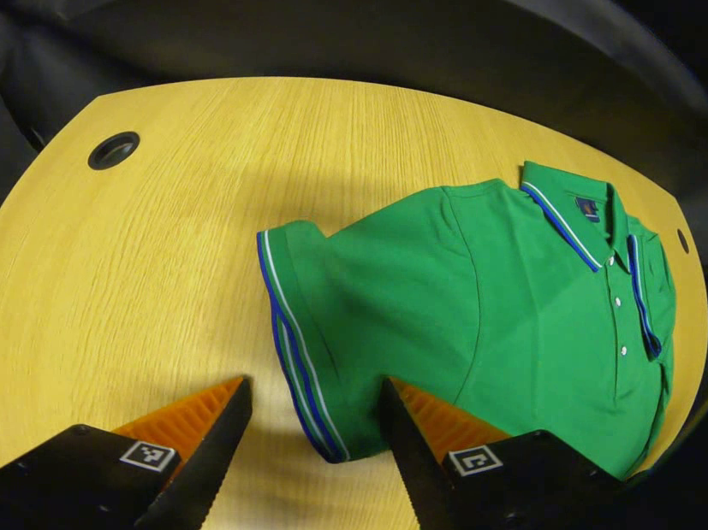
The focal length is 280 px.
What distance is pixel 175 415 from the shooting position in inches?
2.99

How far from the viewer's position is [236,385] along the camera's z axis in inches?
4.44

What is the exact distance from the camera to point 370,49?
0.17m

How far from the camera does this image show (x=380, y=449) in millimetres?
114
